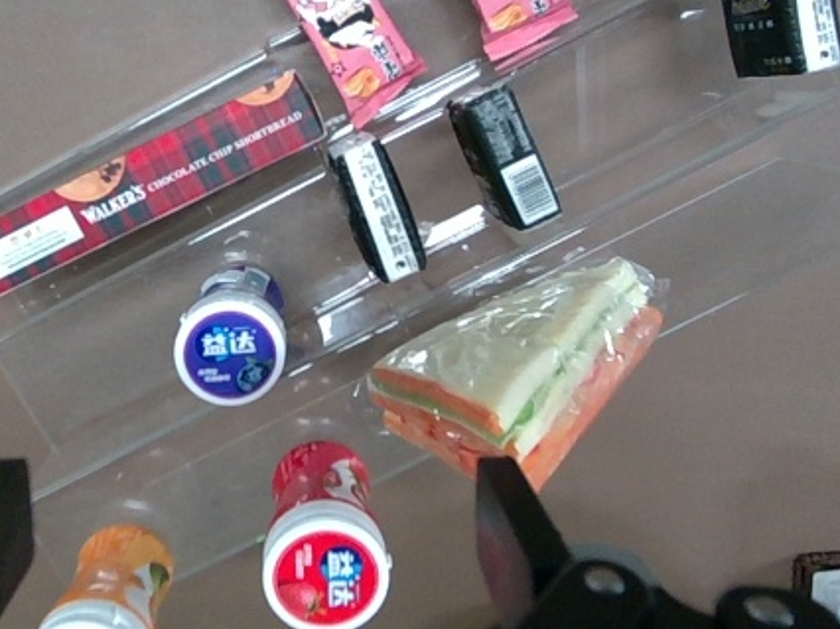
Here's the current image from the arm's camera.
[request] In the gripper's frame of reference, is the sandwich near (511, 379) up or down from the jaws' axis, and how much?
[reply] 35 millimetres down
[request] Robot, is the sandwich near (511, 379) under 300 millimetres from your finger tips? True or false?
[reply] true
